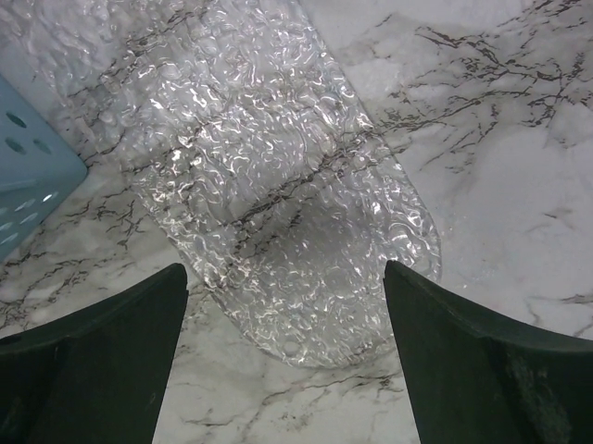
The z-distance from the camera to the point at column 195, row 35 is 166 mm.
The z-distance from the camera to the point at column 20, row 155 is 139 mm.
The z-distance from the camera to the point at column 10, row 186 is 123 mm.
The z-distance from the camera to the point at column 435, row 289 is 109 mm.
The z-distance from the camera to the point at column 378, row 345 is 202 mm.
The z-distance from the camera to the point at column 24, row 401 is 62 mm.
The point at column 399, row 135 lies at roughly 176 mm from the camera.
